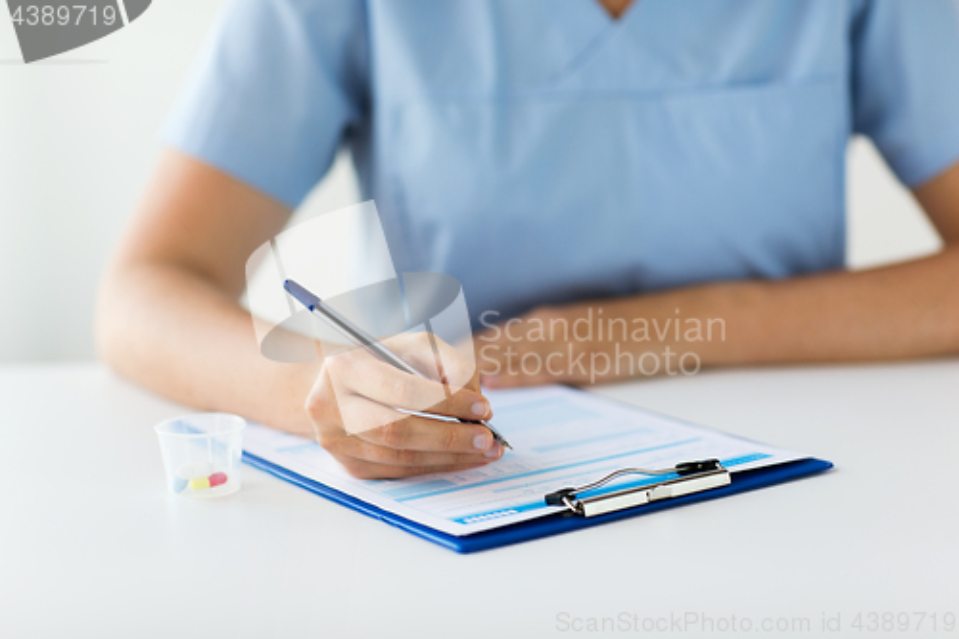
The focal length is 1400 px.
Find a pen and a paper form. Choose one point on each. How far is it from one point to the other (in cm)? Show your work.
Pen: at (367, 342), depth ≈ 66.0 cm
Paper form: at (536, 459), depth ≈ 71.2 cm
Difference in the image plane ≈ 10.2 cm
Depth difference = 71.2 - 66.0 = 5.2 cm
Distance = √(difference in the image plane² + depth difference²) = √(10.2² + 5.2²) = 11.4 cm
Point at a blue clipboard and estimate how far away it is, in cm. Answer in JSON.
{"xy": [549, 520], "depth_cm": 63.1}
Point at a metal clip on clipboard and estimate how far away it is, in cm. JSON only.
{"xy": [647, 492], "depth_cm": 65.0}
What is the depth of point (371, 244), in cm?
68.7
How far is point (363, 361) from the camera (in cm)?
66.3
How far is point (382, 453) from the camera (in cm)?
67.4
